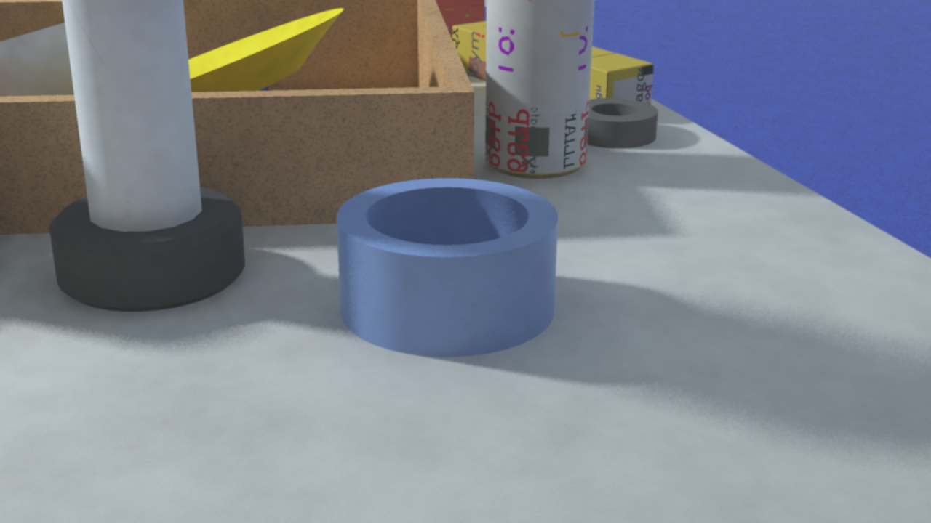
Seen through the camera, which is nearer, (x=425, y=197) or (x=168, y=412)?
(x=168, y=412)

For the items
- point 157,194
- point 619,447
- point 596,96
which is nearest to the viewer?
point 619,447

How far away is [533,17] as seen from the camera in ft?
2.296

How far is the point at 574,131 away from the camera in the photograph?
2.415ft

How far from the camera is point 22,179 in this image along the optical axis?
25.24 inches

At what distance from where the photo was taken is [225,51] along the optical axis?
842 mm

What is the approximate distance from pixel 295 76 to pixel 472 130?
1.016 feet

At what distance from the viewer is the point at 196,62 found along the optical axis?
0.840 meters

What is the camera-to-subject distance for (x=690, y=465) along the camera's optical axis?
441mm

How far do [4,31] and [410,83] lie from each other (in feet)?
1.016

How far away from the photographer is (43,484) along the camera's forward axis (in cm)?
42.8

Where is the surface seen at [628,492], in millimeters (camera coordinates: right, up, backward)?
(59, -83, -425)

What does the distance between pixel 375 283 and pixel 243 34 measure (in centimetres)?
45.1

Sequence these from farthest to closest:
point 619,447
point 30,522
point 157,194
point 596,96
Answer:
1. point 596,96
2. point 157,194
3. point 619,447
4. point 30,522

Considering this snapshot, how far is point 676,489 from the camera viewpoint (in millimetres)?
426

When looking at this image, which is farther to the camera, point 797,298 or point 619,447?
point 797,298

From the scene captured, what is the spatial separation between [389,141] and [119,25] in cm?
17.5

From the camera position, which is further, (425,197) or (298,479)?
(425,197)

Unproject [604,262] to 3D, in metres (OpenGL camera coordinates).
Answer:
(0.073, -0.001, -0.619)

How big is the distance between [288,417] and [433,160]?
22.9 cm

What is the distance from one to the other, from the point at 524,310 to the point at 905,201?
2.821 meters

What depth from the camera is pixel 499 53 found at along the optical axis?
720 mm

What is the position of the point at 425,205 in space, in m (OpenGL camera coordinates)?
(-0.020, 0.028, -0.586)
